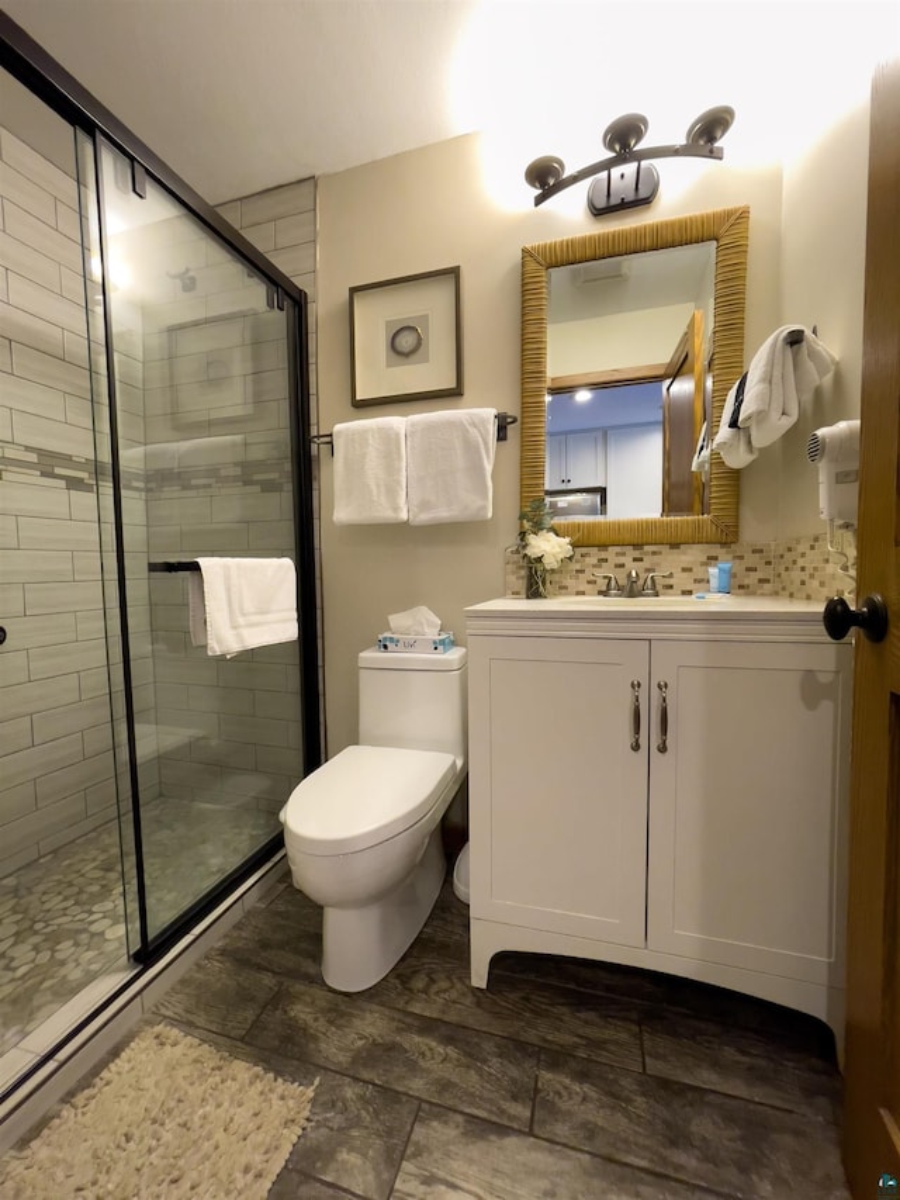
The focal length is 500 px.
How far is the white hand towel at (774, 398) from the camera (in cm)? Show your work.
Opposite edges: (817, 336), (722, 462)
True span ≈ 35.0 cm
Span in the image = √((817 - 722)² + (462 - 336)²) = 158 px
Distance = focal length × true span / span in the image = 500 × 35.0 / 158 = 110.8 cm
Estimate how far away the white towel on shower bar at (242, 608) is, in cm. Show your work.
Opposite edges: (189, 608), (297, 608)
True span ≈ 29.1 cm
Span in the image = 297 - 189 = 108 px
Distance = focal length × true span / span in the image = 500 × 29.1 / 108 = 134.7 cm
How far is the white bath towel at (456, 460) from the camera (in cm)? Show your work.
Opposite edges: (451, 410), (451, 523)
True span ≈ 34.1 cm
Span in the image = 523 - 410 = 113 px
Distance = focal length × true span / span in the image = 500 × 34.1 / 113 = 150.9 cm
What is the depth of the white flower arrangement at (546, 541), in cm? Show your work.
Opposite edges: (533, 501), (546, 596)
True span ≈ 28.7 cm
Span in the image = √((546 - 533)² + (596 - 501)²) = 96 px
Distance = focal length × true span / span in the image = 500 × 28.7 / 96 = 149.5 cm
